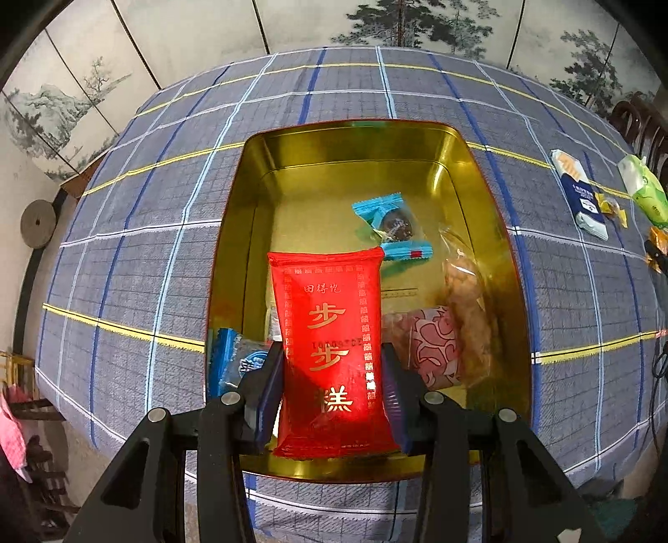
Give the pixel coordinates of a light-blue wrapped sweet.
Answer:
(390, 225)

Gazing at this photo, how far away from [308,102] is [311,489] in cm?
39.6

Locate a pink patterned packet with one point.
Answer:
(430, 346)

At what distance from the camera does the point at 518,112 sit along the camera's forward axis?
24.8 cm

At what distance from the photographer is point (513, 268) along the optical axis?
0.123 meters

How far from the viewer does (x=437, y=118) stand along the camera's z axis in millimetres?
241

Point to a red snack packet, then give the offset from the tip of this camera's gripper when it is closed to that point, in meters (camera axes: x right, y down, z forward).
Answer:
[329, 334], offset (-0.001, -0.012, -0.017)

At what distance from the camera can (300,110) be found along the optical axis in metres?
0.264

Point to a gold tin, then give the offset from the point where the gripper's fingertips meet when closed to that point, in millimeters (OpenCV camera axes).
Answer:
[250, 176], offset (-67, -122, 57)

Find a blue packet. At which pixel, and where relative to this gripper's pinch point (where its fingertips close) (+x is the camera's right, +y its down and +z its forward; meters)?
(234, 363), offset (-0.051, 0.007, -0.009)

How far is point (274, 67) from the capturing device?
333 millimetres

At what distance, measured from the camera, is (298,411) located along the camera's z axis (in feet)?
0.329

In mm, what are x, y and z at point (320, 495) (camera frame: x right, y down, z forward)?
(-8, 144, 131)

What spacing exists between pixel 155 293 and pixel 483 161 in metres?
0.348

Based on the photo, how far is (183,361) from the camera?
0.173 metres

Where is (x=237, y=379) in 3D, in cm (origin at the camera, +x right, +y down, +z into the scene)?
(-4.8, 4.8, 11.7)

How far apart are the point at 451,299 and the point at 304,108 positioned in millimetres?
280

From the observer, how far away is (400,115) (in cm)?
24.6

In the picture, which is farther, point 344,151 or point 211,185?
point 211,185

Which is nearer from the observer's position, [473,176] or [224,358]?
[224,358]

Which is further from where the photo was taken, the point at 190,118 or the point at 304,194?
the point at 190,118

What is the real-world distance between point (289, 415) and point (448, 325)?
9.9 cm
